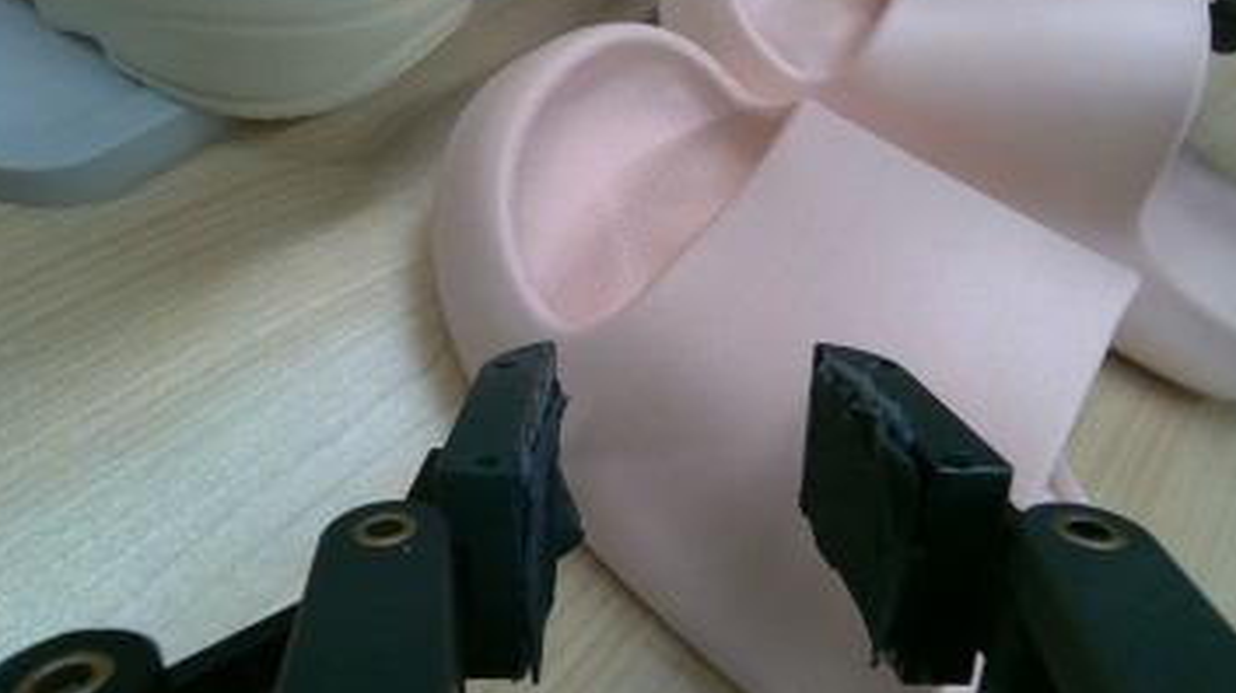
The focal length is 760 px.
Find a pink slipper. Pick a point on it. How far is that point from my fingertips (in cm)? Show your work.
Where the fingertips would meet: pixel (677, 409), depth ~ 11.2 cm
Pink slipper: pixel (667, 180), depth ~ 18.7 cm
Forward = object depth - fingertip depth = 18.7 - 11.2 = 7.5 cm
Right of the fingertips ~ 0.4 cm
Down from the fingertips ~ -5.5 cm
Distance = sqrt(forward**2 + right**2 + down**2) = sqrt(7.5**2 + 0.4**2 + (-5.5)**2) = 9.3 cm
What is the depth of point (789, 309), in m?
0.127
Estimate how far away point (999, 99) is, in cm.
18.1
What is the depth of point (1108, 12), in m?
0.179
